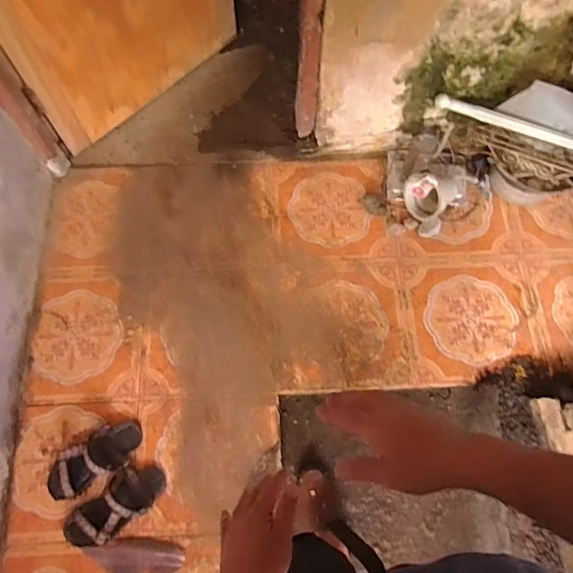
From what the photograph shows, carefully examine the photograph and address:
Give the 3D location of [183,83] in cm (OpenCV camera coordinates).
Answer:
(-39.1, -77.3, 181.3)

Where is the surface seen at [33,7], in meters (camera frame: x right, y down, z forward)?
(-0.669, -0.738, 1.259)

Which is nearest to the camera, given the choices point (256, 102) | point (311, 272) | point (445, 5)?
point (445, 5)

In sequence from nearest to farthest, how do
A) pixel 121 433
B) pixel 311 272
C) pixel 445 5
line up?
pixel 445 5 → pixel 121 433 → pixel 311 272

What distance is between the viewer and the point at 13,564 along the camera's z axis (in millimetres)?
1166

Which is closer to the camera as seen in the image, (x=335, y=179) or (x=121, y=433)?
(x=121, y=433)

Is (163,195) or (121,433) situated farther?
(163,195)

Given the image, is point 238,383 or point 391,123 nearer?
point 238,383

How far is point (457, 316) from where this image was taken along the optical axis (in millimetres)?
1463

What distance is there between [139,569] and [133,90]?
4.986 ft

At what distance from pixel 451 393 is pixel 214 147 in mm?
1147

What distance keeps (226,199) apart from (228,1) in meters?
0.772

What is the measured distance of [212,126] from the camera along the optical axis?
5.681 feet

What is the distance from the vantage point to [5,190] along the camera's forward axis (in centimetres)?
134.0

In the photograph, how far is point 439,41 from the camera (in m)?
1.265

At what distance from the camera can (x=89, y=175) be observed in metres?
1.646

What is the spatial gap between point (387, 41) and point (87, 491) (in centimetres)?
141.7

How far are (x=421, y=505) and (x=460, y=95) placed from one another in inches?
46.87

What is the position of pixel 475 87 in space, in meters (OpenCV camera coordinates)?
(0.565, -0.593, 1.419)

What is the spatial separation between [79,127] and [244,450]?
1.198 metres

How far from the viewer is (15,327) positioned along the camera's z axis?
1.339m

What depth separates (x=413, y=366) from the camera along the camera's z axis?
4.604ft

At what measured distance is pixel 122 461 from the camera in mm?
1283
